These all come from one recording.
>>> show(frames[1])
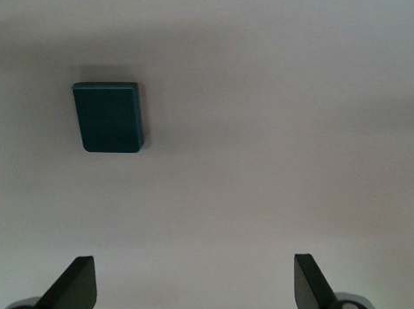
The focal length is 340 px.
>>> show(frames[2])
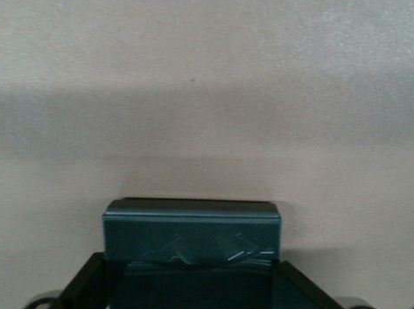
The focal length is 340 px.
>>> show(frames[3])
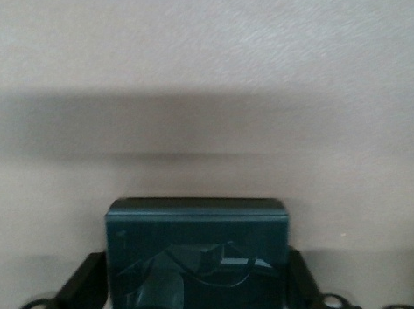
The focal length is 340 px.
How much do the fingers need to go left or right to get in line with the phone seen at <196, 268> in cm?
0.2 centimeters right
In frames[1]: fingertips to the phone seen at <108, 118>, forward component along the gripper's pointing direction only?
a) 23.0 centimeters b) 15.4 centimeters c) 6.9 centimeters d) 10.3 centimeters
a
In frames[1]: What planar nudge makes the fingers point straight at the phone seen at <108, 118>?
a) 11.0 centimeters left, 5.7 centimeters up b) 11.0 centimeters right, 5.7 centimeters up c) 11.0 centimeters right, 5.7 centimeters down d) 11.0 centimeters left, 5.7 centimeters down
a
